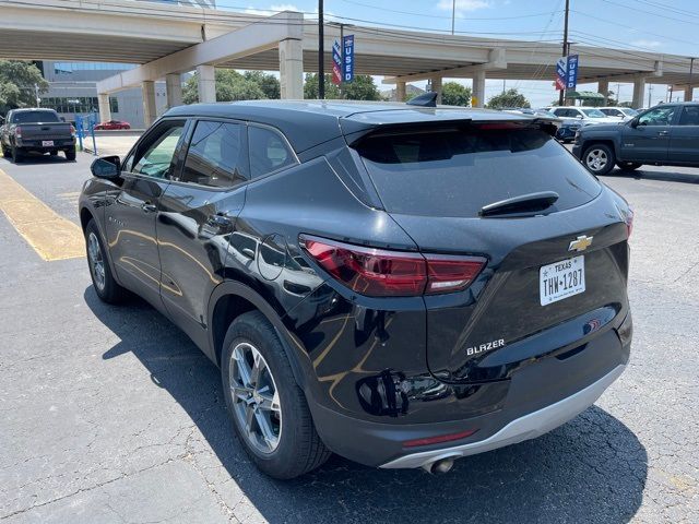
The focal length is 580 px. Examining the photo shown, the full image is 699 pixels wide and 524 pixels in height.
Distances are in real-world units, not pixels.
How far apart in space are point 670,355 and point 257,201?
3232 millimetres

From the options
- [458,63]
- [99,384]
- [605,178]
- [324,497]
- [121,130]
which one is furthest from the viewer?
[121,130]

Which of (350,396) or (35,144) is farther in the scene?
(35,144)

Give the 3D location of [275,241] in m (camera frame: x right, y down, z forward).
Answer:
(-0.32, -0.09, 2.50)

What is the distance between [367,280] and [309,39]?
35.8m

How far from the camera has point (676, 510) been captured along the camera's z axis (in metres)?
2.56

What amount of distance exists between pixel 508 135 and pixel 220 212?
1487 mm

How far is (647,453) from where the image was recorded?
9.80 feet

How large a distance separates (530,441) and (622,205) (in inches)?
52.6

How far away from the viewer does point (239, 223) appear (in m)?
2.78

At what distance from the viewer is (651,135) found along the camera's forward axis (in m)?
13.7

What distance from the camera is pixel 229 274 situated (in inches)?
110

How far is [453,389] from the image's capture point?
7.13ft

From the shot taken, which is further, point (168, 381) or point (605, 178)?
point (605, 178)

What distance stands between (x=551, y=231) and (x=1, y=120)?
1167 inches

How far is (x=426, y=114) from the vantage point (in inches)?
107

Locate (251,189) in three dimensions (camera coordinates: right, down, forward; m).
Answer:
(-0.48, -0.36, 2.83)

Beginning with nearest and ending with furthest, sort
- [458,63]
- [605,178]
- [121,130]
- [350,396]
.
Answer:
[350,396] → [605,178] → [458,63] → [121,130]

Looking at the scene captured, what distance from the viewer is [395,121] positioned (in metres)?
2.46

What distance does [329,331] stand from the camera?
223 centimetres

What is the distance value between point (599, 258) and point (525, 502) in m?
1.17

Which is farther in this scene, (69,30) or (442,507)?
(69,30)

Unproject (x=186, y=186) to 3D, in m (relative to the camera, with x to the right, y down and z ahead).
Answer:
(-0.97, -0.45, 3.43)
